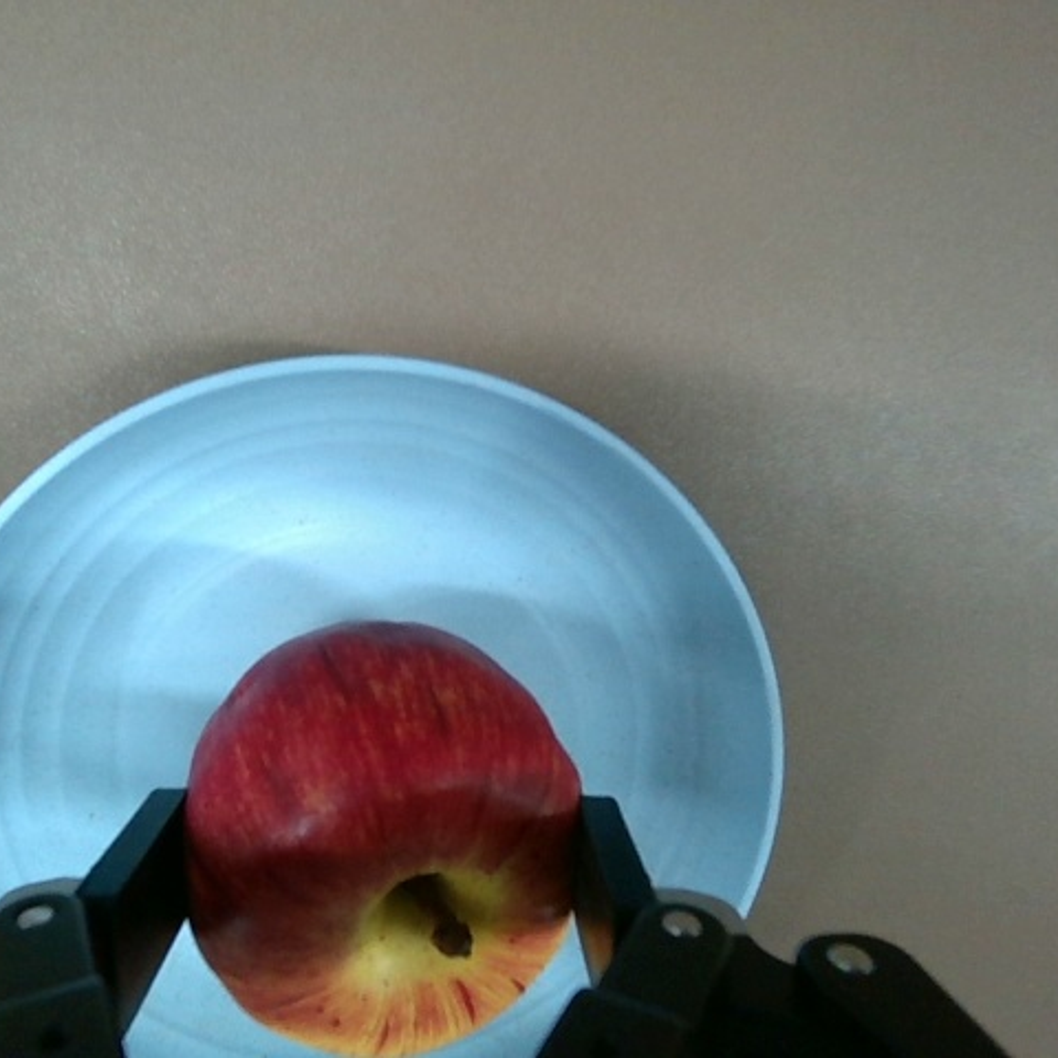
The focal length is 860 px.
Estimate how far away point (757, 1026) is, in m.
0.102
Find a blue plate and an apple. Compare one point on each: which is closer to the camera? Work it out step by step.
Blue plate: pixel (58, 598), depth ≈ 19.0 cm
Apple: pixel (382, 862), depth ≈ 12.8 cm
Compare the depths: 12.8 < 19.0
Closer to the camera: apple
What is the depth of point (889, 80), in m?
0.199
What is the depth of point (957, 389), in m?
0.216
